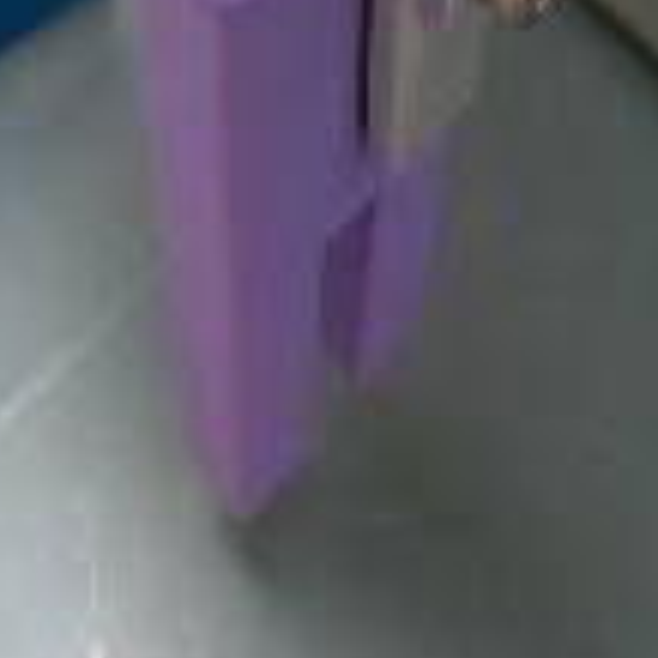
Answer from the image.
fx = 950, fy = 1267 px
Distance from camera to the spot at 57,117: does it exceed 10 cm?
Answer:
yes
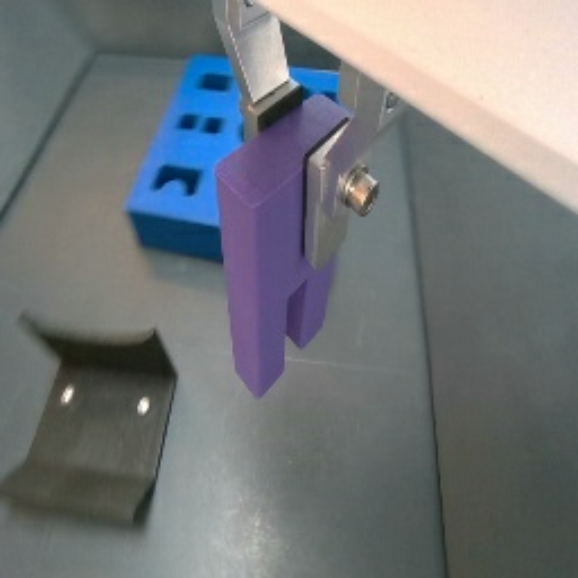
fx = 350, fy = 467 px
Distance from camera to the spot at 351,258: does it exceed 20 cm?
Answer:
yes
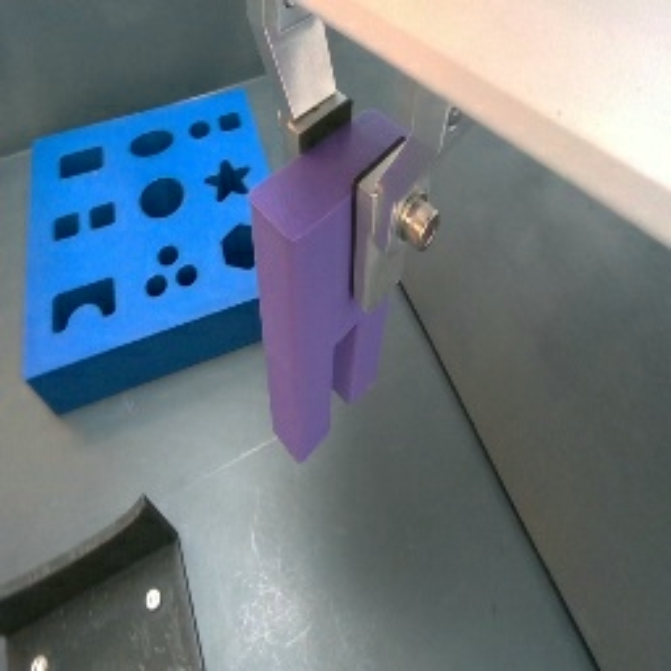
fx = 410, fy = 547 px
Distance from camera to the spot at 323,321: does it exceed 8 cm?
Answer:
yes
